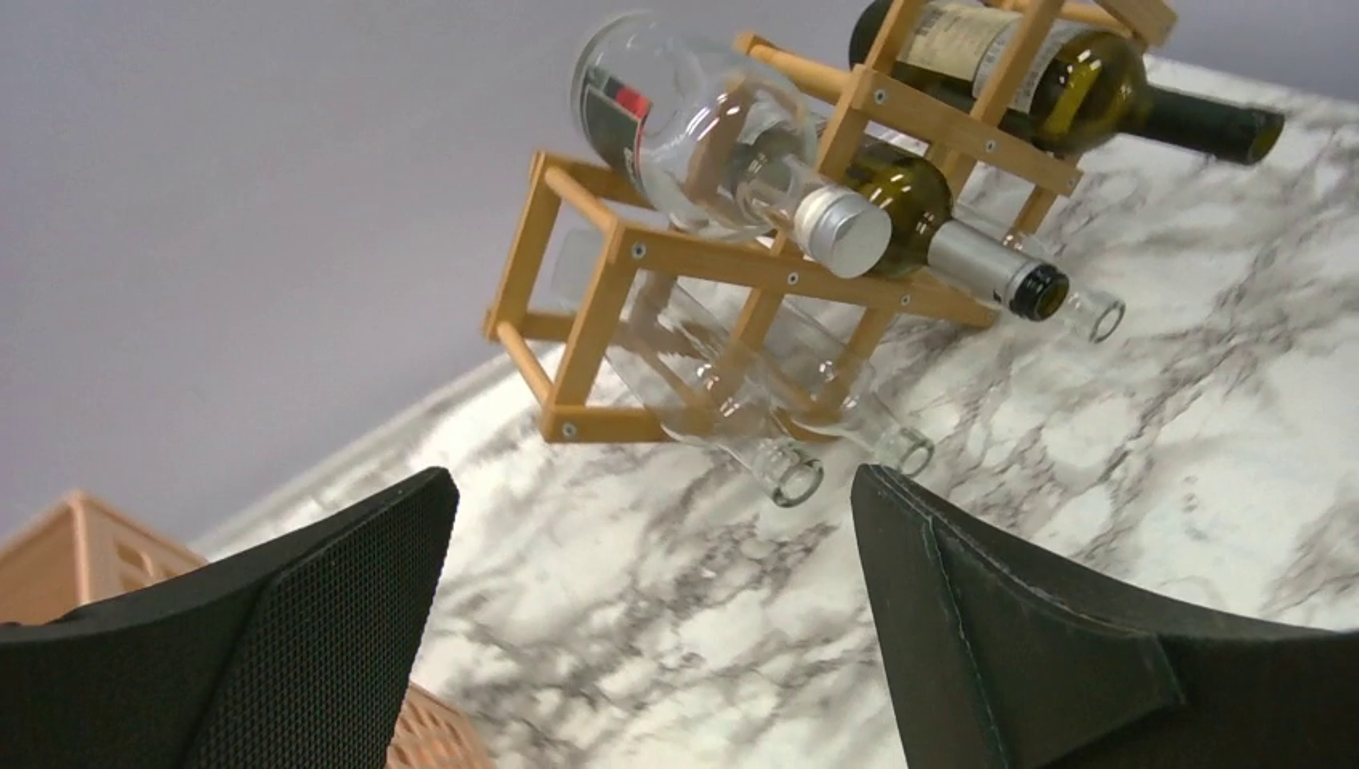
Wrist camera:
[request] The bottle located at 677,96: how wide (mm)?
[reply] Approx. 89 mm
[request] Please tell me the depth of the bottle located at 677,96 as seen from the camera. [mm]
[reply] Approx. 349 mm
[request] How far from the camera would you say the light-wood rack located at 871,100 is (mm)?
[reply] Approx. 356 mm
